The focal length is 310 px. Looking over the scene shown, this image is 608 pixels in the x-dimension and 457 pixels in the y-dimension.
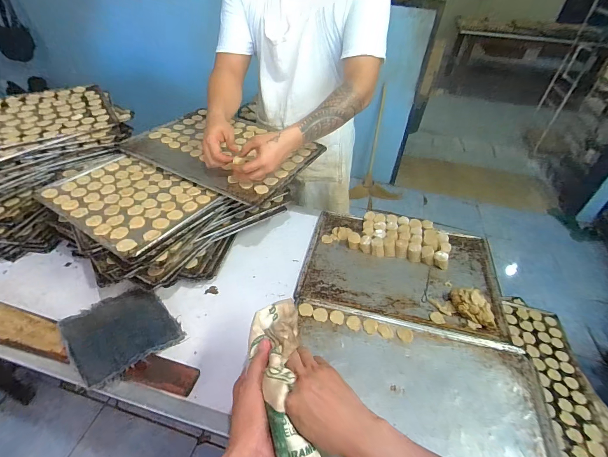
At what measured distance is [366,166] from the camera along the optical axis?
2283mm

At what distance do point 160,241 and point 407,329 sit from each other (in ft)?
1.682

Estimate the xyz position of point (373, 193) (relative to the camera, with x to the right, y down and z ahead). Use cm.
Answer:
(52.8, -26.3, 236.3)

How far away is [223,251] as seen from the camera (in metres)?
0.754

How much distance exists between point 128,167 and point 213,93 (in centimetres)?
28.2

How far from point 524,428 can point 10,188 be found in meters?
1.128

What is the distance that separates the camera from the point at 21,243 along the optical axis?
2.409 feet

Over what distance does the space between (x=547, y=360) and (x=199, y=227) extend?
95.6 centimetres

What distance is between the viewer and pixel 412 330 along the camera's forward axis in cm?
62.0

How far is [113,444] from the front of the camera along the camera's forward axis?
1.104m

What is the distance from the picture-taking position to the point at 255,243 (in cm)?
83.2

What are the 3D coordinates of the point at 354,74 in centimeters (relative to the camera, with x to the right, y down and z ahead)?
(11.9, -36.5, 74.1)

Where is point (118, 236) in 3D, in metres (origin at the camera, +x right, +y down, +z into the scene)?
(-0.351, 0.014, 0.591)

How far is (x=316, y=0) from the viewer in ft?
2.455

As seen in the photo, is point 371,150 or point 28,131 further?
point 371,150

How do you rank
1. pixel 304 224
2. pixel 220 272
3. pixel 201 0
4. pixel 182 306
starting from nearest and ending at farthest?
pixel 182 306, pixel 220 272, pixel 304 224, pixel 201 0

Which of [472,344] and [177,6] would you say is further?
[177,6]

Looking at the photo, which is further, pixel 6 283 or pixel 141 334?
pixel 6 283

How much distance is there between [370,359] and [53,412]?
130.9 centimetres

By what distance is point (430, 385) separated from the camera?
54.4 cm

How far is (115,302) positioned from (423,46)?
6.879ft

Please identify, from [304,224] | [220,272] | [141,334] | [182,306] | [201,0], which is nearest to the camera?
[141,334]

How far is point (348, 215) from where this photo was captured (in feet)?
3.061
